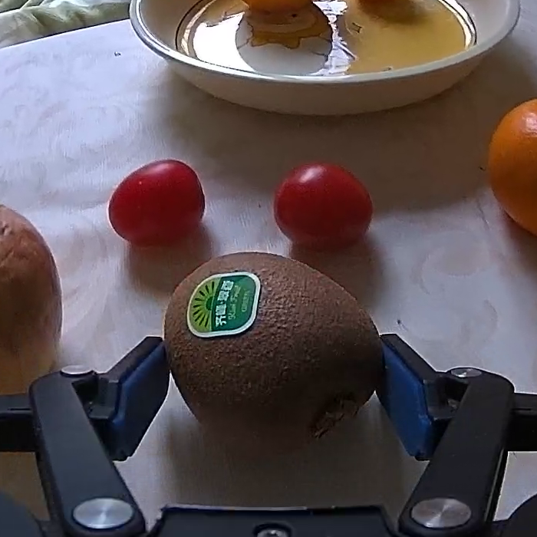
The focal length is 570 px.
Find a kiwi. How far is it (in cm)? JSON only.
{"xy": [272, 351], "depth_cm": 11.7}
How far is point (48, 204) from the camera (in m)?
0.224
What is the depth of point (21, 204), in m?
0.226
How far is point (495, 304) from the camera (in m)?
0.176
